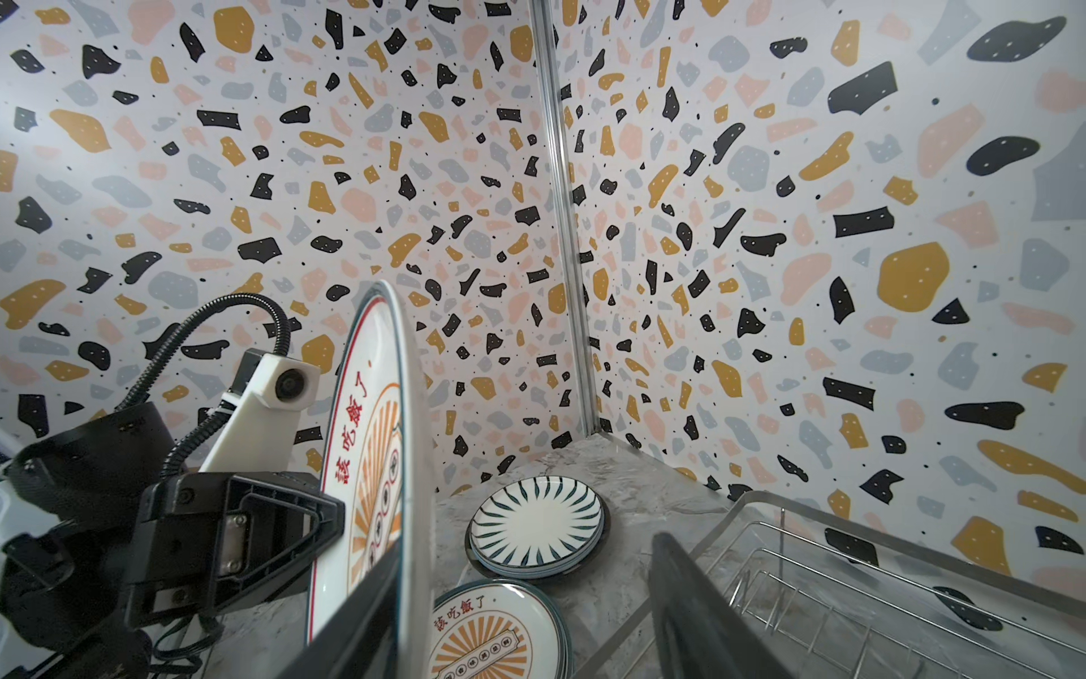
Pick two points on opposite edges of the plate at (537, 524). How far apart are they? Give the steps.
True size ≈ 20.2 cm
Edge pixels: (470, 533), (602, 514)
Apparent size = √((602 - 470)² + (533 - 514)²) = 133 px
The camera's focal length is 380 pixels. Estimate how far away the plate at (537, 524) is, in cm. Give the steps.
Depth = focal length × true size / apparent size = 380 × 20.2 / 133 = 57.7 cm
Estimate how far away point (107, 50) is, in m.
0.536
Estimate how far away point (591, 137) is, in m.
0.764
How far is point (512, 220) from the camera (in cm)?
83.2
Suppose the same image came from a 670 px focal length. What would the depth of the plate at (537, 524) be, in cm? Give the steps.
Depth = focal length × true size / apparent size = 670 × 20.2 / 133 = 101.8 cm
